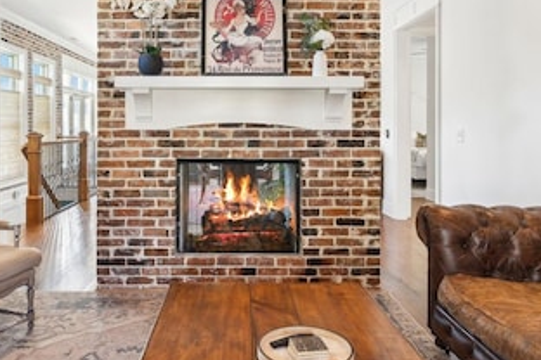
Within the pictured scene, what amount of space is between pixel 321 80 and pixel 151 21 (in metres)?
1.24

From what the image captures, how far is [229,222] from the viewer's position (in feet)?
11.7

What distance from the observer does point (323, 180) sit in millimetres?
3558

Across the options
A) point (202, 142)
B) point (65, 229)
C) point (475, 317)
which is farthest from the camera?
point (65, 229)

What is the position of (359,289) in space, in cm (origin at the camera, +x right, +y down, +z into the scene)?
(38, 48, 231)

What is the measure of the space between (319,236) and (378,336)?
1.78 m

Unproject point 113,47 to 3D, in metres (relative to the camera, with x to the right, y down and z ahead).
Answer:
(-1.12, -0.94, 3.33)

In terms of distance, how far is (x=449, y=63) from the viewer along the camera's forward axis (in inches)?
182

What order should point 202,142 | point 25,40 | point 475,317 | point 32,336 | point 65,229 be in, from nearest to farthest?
point 475,317
point 32,336
point 202,142
point 65,229
point 25,40

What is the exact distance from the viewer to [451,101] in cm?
464

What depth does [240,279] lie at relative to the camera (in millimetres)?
3551

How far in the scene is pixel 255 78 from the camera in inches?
127

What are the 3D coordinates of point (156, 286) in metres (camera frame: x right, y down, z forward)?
(-0.82, 0.75, 3.54)

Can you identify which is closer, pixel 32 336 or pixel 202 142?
pixel 32 336

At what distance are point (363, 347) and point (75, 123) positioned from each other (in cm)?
942

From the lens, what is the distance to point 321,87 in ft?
10.8

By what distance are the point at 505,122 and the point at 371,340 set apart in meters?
2.64

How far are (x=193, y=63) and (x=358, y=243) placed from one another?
172cm

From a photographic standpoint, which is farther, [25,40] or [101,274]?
[25,40]

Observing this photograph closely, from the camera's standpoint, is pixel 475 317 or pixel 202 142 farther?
pixel 202 142

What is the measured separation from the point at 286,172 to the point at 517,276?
1548mm

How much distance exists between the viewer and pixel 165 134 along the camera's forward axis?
3419 millimetres

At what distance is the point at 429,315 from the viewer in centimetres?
269
